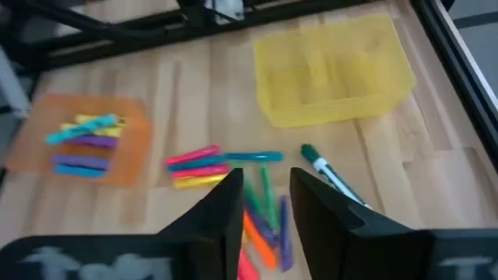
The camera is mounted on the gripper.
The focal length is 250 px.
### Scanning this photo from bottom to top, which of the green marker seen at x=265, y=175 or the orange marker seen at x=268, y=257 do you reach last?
The green marker

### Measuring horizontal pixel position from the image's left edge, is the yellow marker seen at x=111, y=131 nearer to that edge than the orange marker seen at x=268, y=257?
Yes

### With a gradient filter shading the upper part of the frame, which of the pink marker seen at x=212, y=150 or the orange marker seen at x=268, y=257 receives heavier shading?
The pink marker

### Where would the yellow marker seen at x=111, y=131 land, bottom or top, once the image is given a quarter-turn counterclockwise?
Bottom

